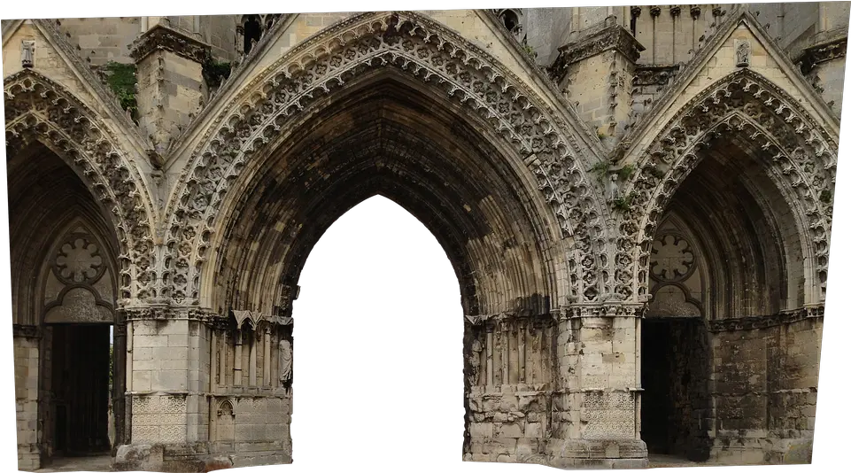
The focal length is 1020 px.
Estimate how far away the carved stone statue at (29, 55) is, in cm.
1359.4
